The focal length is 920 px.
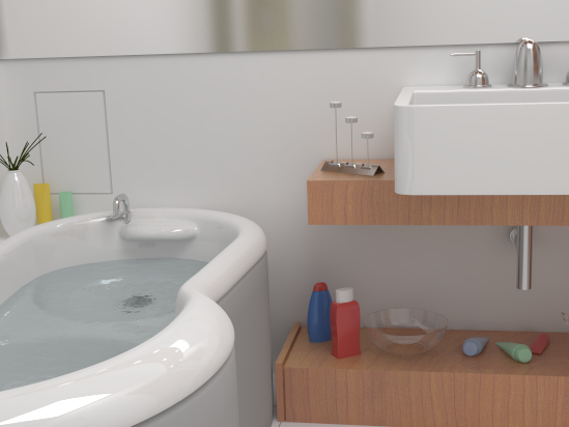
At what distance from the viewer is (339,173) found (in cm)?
257

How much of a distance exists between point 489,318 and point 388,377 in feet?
1.53

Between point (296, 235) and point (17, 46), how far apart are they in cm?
107

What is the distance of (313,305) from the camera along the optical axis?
277 centimetres

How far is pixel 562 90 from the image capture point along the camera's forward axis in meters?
2.53

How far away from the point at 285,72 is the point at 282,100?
3.4 inches

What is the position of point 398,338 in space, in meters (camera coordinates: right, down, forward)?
(0.32, 0.35, 2.58)

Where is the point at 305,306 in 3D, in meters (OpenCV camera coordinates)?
(0.07, 0.30, 2.94)

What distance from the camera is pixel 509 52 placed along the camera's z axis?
2668mm

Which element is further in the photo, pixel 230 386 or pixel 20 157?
pixel 20 157

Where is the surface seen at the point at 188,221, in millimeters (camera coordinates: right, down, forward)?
(-295, 24, 2810)

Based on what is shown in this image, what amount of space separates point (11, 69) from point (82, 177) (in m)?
0.41

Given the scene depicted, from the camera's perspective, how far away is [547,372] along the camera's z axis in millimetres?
2512

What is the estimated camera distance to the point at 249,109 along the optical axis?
2.83 metres

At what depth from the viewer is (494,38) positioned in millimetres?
2657

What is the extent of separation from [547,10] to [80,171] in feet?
4.97

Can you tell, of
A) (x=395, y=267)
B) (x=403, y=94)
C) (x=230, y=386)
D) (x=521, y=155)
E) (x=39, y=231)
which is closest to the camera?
(x=230, y=386)

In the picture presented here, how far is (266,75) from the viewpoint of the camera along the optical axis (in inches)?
110

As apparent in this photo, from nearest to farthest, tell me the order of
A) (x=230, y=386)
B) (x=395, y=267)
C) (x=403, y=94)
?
(x=230, y=386)
(x=403, y=94)
(x=395, y=267)

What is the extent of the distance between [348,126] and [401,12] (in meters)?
0.37

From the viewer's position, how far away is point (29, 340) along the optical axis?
213 centimetres

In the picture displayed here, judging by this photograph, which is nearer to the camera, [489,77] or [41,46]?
[489,77]

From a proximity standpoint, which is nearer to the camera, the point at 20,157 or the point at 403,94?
the point at 403,94
